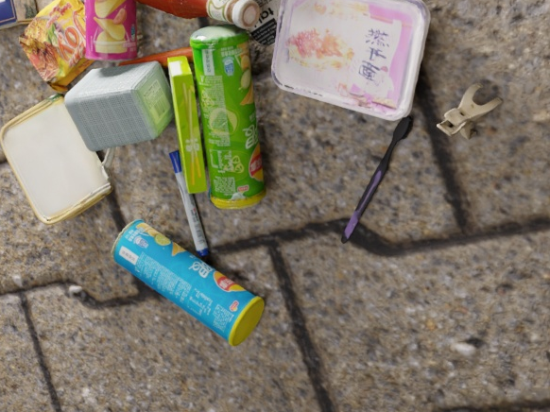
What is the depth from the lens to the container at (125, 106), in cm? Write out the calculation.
Edge pixels: (68, 113), (170, 92)
Real span parallel to the image plane ≈ 13.6 cm
Apparent span = √((170 - 68)² + (113 - 92)²) = 104 px
Focal length ≈ 870 px
Depth = focal length × real span / apparent span = 870 × 13.6 / 104 = 113.8 cm
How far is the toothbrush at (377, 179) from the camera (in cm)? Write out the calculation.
Edge pixels: (411, 115), (341, 241)
Real span parallel to the image plane ≈ 16.8 cm
Apparent span = √((411 - 341)² + (241 - 115)²) = 144 px
Depth = focal length × real span / apparent span = 870 × 16.8 / 144 = 101.5 cm
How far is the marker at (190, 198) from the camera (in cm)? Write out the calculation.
Edge pixels: (174, 150), (205, 257)
Real span parallel to the image plane ≈ 14.9 cm
Apparent span = √((205 - 174)² + (257 - 150)²) = 111 px
Depth = focal length × real span / apparent span = 870 × 14.9 / 111 = 116.8 cm
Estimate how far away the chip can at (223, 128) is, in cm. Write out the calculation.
Edge pixels: (218, 25), (238, 209)
Real span parallel to the image plane ≈ 22.5 cm
Apparent span = √((238 - 218)² + (209 - 25)²) = 185 px
Depth = focal length × real span / apparent span = 870 × 22.5 / 185 = 105.8 cm
